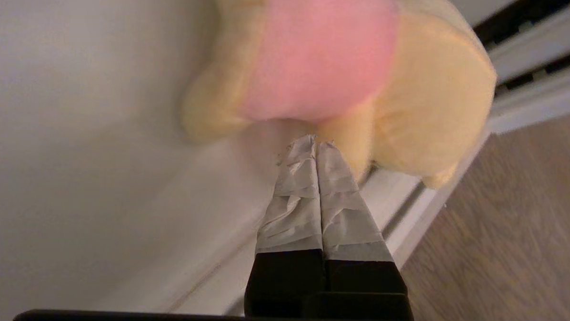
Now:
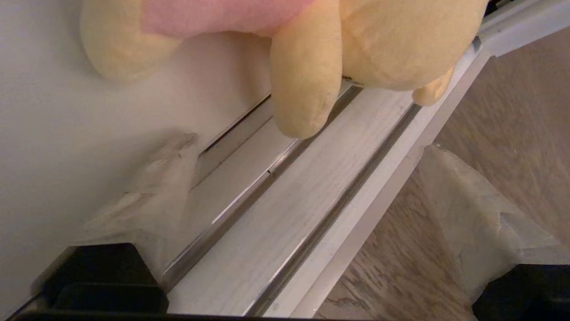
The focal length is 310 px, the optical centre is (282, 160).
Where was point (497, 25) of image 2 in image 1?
[498, 110]
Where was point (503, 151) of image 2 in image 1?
[504, 214]
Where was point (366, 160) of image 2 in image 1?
[388, 221]
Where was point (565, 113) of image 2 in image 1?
[561, 181]
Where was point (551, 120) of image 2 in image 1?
[549, 187]
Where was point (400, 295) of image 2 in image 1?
out of view
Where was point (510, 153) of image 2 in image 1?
[511, 216]
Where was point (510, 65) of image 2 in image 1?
[509, 134]
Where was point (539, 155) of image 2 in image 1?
[538, 219]
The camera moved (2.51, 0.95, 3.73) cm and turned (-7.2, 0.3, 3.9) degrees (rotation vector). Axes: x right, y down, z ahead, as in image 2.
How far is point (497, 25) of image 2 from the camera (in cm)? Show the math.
In image 1: (498, 110)
Lens distortion: small
With the camera's turn undone = (498, 110) rotated by (7.2, -0.3, -3.9) degrees = (497, 54)
Shift in y = 54 - 25 = 29 px
Pixels from centre = 54 - 160 = -106 px
Depth = (focal length * move down - pixels from centre * move ahead) / shift = (310 * 0.95 - (-106) * 3.73) / 29 = (294.5 - (-395.38)) / 29 = 689.88 / 29 = 23.8 cm
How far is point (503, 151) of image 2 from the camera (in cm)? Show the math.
In image 1: (504, 214)
Lens distortion: small
With the camera's turn undone = (504, 214) rotated by (7.2, -0.3, -3.9) degrees = (501, 160)
Shift in y = 160 - 151 = 9 px, too small to triangulate
Depth ~ 36.2 cm
